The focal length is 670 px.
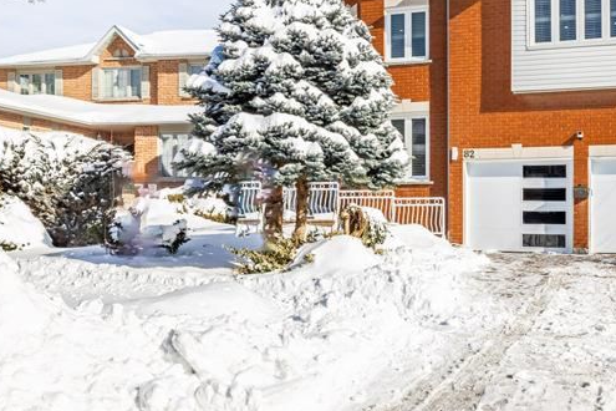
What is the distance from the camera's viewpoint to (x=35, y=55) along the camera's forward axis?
118ft

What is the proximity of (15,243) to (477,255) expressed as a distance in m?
9.78

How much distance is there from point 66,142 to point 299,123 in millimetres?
6634

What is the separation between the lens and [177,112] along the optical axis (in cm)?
3019

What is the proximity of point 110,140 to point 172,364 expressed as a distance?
84.4 feet

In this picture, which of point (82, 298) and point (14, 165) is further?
point (14, 165)

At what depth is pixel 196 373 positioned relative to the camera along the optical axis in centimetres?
561

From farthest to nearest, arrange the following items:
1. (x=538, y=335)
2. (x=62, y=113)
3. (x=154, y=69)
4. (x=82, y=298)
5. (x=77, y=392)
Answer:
(x=154, y=69)
(x=62, y=113)
(x=82, y=298)
(x=538, y=335)
(x=77, y=392)

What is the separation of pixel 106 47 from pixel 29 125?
7742mm

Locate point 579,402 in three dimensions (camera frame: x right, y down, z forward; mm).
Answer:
(2276, 1645, 5362)

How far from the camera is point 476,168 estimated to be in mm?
16612

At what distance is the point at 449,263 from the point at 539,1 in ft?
26.8

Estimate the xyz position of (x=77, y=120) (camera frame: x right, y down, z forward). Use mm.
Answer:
(-8959, -3423, 27933)

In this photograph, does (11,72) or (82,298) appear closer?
(82,298)

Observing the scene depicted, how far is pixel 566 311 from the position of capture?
8.56 metres

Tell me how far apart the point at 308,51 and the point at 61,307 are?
8.30 m

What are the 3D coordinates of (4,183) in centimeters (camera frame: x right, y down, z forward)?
(-671, -51, 1606)

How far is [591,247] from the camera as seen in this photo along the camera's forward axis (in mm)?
15199

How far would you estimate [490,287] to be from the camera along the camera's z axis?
10.5m

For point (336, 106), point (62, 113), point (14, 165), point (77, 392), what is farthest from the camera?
point (62, 113)

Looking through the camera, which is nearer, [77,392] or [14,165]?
[77,392]

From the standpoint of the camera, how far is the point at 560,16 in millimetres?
15669

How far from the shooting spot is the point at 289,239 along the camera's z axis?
11897 mm
